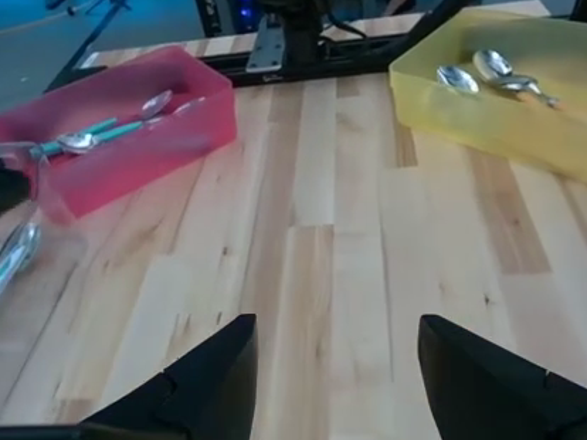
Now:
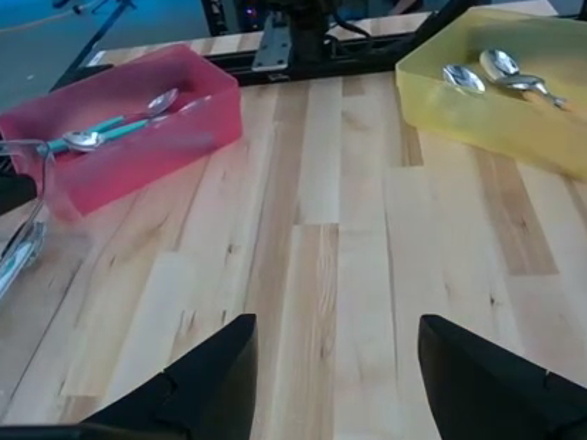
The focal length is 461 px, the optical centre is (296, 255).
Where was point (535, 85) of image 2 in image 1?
[528, 86]
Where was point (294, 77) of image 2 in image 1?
[288, 78]
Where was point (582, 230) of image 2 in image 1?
[575, 229]
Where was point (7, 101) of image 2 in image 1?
[1, 103]
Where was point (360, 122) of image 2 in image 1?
[355, 123]
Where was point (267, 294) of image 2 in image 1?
[262, 296]
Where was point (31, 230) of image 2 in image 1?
[25, 233]
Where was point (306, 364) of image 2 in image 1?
[302, 365]
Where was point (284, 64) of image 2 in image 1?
[278, 65]
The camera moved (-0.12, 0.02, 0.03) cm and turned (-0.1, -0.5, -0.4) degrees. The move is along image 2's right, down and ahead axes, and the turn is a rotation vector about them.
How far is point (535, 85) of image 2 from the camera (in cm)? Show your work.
Same point in image 1: (528, 86)
Lens distortion: small
Corrected for the turn = (528, 86) rotated by (0.1, 0.5, 0.4) degrees = (534, 86)
Parallax in x = 534 - 535 = -1 px, too small to triangulate
Estimated depth: about 51.8 cm
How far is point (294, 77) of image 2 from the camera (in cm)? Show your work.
Same point in image 1: (288, 78)
Lens distortion: small
Corrected for the turn = (288, 78) rotated by (0.1, 0.5, 0.4) degrees = (293, 77)
Parallax in x = 293 - 294 = -1 px, too small to triangulate
Estimated depth: about 64.1 cm
